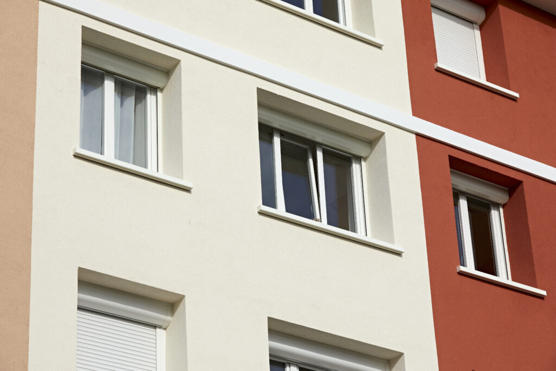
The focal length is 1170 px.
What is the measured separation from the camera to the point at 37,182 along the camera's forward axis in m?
12.4

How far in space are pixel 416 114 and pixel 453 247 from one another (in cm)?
202

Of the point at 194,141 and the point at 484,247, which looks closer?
the point at 194,141

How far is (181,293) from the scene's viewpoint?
12.9 metres

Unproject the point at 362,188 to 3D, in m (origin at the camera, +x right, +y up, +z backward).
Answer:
(1.16, -0.04, -16.05)

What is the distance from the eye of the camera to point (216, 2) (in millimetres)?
15219

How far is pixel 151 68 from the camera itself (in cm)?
1452

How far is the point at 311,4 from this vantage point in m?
16.9

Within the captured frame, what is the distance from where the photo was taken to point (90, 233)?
41.2 feet

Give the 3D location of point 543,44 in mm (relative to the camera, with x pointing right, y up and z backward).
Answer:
(4298, 2274, -18969)

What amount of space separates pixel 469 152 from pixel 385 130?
152 centimetres

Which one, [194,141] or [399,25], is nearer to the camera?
[194,141]

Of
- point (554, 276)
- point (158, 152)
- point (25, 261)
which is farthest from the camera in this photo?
point (554, 276)

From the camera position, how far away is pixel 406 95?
656 inches

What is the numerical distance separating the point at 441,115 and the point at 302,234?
359 centimetres

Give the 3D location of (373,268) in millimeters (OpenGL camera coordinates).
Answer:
(1202, -1047, -14789)

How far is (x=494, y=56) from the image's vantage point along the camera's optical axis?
728 inches

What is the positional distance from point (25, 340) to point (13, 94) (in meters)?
2.86

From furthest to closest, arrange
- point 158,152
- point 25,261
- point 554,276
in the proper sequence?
point 554,276, point 158,152, point 25,261

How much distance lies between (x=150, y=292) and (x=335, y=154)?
425cm

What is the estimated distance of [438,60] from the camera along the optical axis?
18.0 metres

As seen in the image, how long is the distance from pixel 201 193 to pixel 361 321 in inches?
99.7

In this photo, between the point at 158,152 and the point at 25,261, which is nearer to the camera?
the point at 25,261
